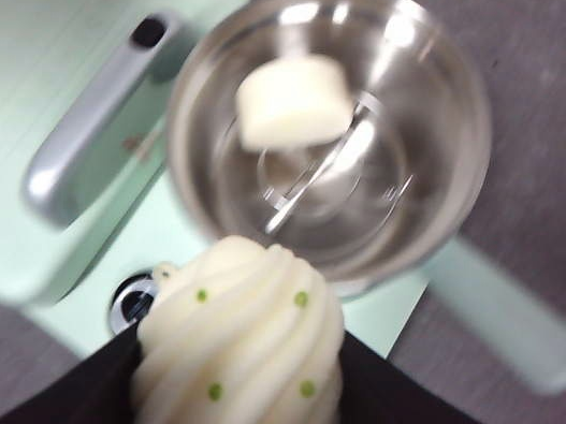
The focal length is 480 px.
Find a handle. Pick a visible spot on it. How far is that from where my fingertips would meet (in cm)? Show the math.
Where the fingertips would meet: at (234, 332), depth: about 12.3 cm
Handle: at (499, 309), depth: about 22.7 cm
Ahead = object depth - fingertip depth = 22.7 - 12.3 = 10.4 cm
Right of the fingertips: about 12.4 cm
Down from the fingertips: about 1.4 cm
Straight-line distance = sqrt(ahead^2 + right^2 + down^2) = sqrt(10.4^2 + 12.4^2 + 1.4^2) = 16.2 cm
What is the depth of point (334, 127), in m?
0.260
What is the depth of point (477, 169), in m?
0.222
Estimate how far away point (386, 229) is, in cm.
25.5
